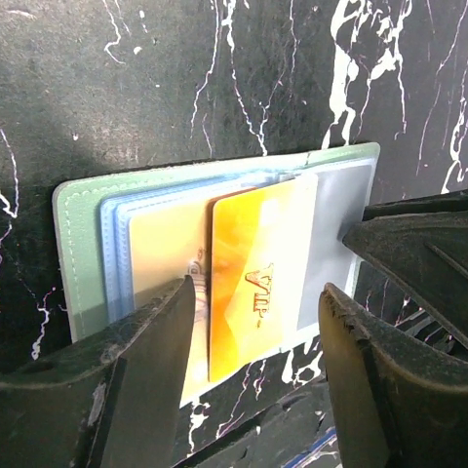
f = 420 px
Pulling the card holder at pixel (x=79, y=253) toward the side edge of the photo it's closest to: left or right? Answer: left
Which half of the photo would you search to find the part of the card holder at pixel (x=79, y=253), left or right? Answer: left
